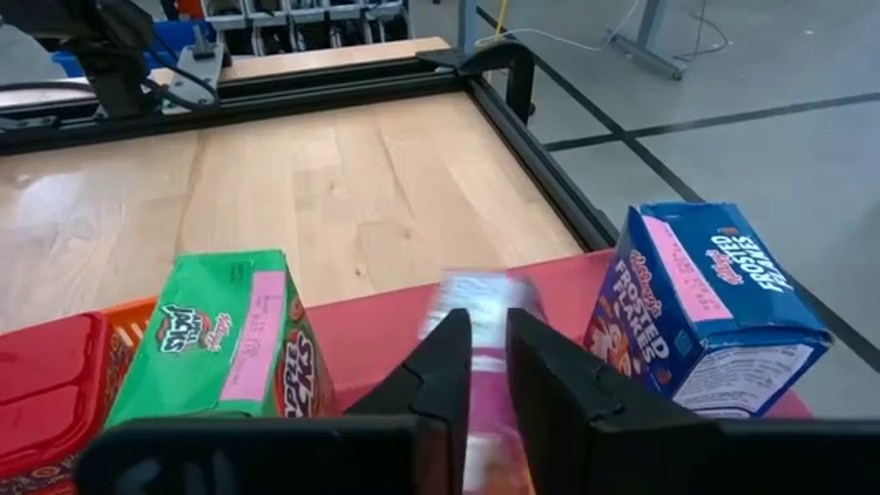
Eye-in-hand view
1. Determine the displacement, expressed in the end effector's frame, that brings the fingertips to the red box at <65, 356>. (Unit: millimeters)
Left: 162 millimetres, down: 46 millimetres, forward: 54 millimetres.
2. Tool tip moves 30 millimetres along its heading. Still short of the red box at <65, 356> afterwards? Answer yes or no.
Yes.
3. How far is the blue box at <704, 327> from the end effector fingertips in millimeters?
77 millimetres.
